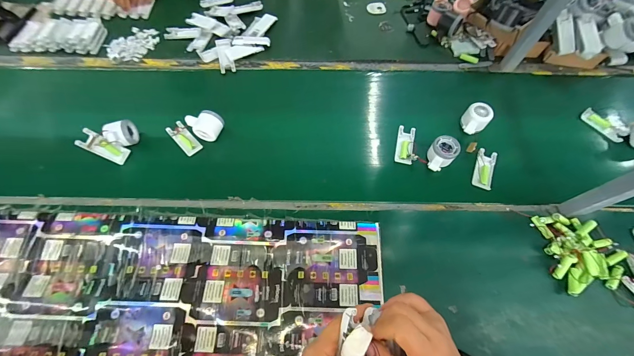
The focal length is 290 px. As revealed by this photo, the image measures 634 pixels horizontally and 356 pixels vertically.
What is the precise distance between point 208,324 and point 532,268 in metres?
0.642

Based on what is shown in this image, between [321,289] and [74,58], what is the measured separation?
959mm

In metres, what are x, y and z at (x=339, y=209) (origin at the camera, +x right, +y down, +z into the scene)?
(0.049, 0.070, 0.626)

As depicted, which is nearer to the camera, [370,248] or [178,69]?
[370,248]

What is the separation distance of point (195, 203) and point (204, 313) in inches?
8.88

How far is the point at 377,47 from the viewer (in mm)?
893

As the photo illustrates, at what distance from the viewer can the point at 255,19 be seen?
35.44 inches

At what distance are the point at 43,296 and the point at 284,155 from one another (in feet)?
2.027

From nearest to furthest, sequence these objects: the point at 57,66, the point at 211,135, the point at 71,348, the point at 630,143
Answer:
the point at 71,348
the point at 211,135
the point at 630,143
the point at 57,66

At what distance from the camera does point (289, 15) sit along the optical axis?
35.57 inches

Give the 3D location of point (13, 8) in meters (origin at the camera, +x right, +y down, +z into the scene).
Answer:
(-0.964, -0.539, 0.908)

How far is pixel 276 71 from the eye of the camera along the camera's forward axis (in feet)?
2.741

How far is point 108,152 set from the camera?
65.1cm

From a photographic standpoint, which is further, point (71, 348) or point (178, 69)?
point (178, 69)

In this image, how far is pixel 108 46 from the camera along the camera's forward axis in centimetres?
84.9

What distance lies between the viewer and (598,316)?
530 mm

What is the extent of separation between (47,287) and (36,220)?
149mm

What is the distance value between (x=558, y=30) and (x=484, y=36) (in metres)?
0.185

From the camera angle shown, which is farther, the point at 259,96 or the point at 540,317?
the point at 259,96

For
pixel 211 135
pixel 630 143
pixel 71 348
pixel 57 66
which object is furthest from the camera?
pixel 57 66

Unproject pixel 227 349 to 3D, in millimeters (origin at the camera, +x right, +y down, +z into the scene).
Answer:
(-157, 302, 503)

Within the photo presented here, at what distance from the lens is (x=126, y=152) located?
685mm

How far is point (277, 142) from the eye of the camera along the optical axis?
2.906ft
